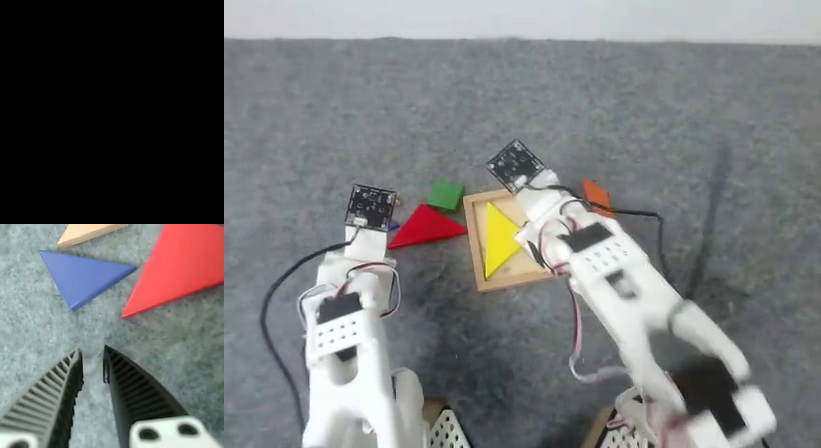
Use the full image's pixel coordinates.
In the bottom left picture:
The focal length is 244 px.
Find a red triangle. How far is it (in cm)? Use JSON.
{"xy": [198, 256], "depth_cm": 13.7}
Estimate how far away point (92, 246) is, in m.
0.168
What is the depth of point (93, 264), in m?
0.157
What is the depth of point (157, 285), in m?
0.142
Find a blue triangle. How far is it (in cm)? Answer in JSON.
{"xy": [81, 275], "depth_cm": 15.8}
